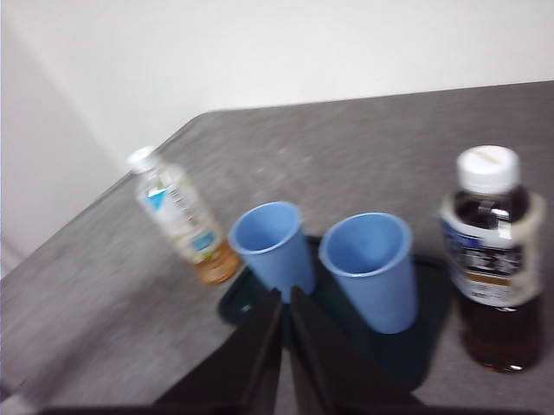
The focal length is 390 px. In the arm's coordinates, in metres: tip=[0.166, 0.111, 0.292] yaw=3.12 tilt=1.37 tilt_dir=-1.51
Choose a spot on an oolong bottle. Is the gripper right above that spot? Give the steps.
Oolong bottle: pixel (491, 255)
Spot straight below the gripper: below the image
Error right in the image ~ 0.095 m
Error up in the image ~ 0.102 m
Image right, in the arm's axes = (cos(yaw), sin(yaw)) = (cos(3.12), sin(3.12)) = (-1.000, 0.022)
Image up, in the arm's axes = (-sin(yaw), cos(yaw)) = (-0.022, -1.000)
Move = error right * image right + error up * image up = 0.095 * (-1.000, 0.022) + 0.102 * (-0.022, -1.000) = (-0.097, -0.100) m
New position = tip + move = (0.166, 0.111) + (-0.097, -0.100) = (0.069, 0.011) m
Distance to move = sqrt((-0.097)**2 + (-0.100)**2) = 0.139 m
Lined up (within 0.02 m)? 0.139 >= 0.02, so no
